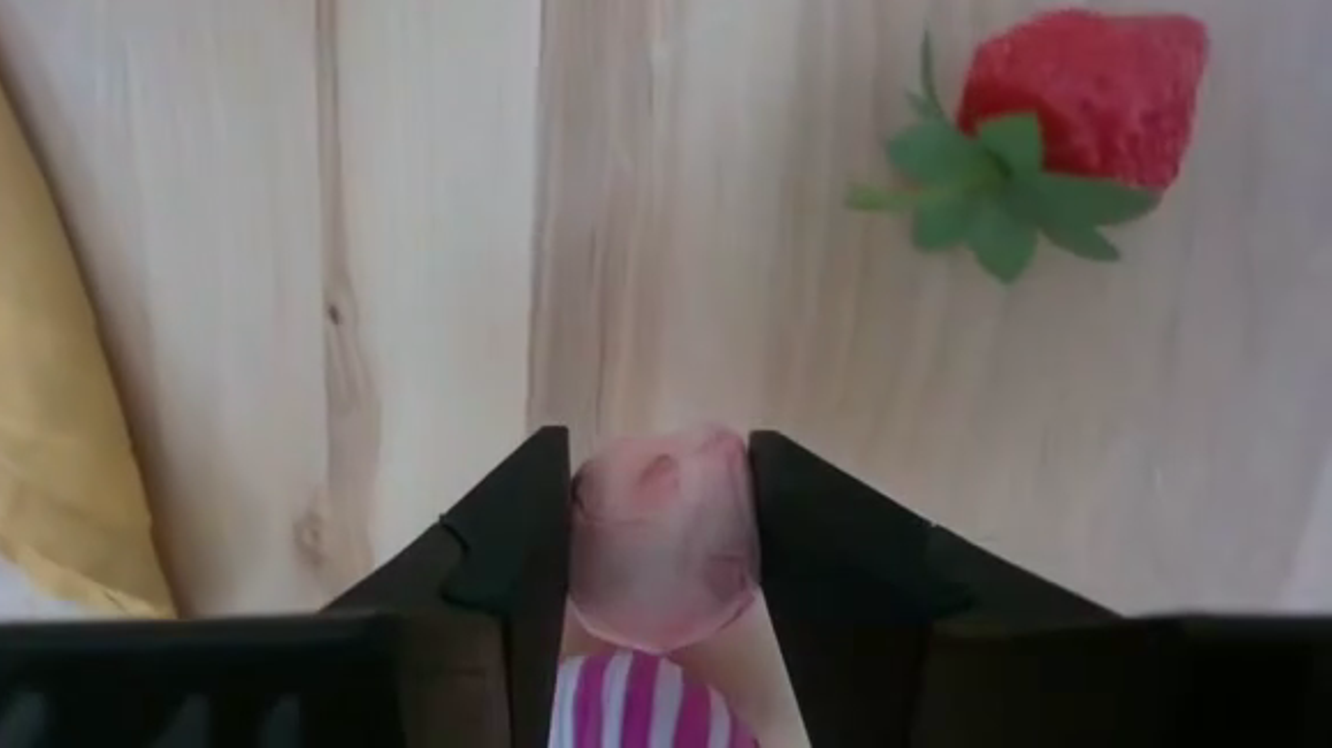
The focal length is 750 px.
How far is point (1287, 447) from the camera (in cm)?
12.2
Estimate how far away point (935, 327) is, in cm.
13.2
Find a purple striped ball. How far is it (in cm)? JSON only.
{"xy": [633, 703], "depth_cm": 13.5}
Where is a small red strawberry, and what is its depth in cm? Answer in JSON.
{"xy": [1052, 162], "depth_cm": 10.0}
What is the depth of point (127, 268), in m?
0.169
